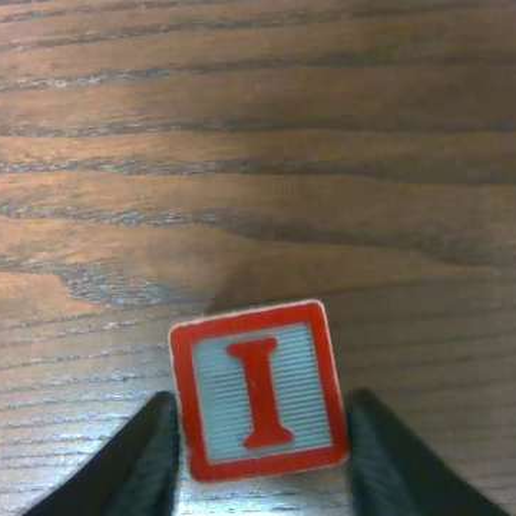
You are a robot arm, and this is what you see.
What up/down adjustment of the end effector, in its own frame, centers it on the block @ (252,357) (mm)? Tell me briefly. 18 mm up relative to the gripper axis.
